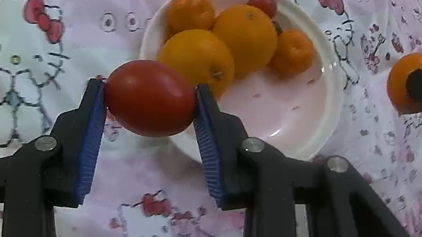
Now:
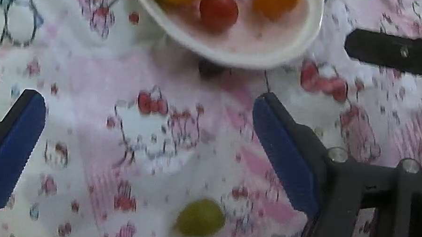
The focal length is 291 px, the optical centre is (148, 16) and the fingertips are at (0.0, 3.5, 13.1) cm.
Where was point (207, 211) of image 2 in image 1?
out of view
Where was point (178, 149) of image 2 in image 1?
out of view
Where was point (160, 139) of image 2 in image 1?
out of view
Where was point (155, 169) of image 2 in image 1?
out of view
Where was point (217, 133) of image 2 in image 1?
[216, 232]
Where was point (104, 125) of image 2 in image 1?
[107, 225]
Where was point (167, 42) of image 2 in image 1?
[174, 150]
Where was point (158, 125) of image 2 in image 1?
[160, 225]
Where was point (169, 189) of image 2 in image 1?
out of view
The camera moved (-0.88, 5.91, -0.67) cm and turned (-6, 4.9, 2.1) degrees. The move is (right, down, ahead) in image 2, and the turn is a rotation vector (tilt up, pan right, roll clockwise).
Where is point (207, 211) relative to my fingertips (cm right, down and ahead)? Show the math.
Same point in image 1: out of view, so can't triangulate
Depth ≈ 15.4 cm
Right of the camera ≈ 3.8 cm
Down from the camera ≈ 12.6 cm
Offset = (right, down, depth) - fingertips = (3.8, 12.6, 15.4) - (0.0, 3.5, 13.1) = (3.8, 9.1, 2.3) cm
If I closed now, would that point be between the fingertips? no
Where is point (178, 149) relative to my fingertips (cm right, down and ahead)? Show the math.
Same point in image 1: out of view, so can't triangulate
Depth ≈ 19.2 cm
Right of the camera ≈ 2.2 cm
Down from the camera ≈ 9.6 cm
Offset = (right, down, depth) - fingertips = (2.2, 9.6, 19.2) - (0.0, 3.5, 13.1) = (2.2, 6.1, 6.1) cm
If I closed now, would that point be between the fingertips? no
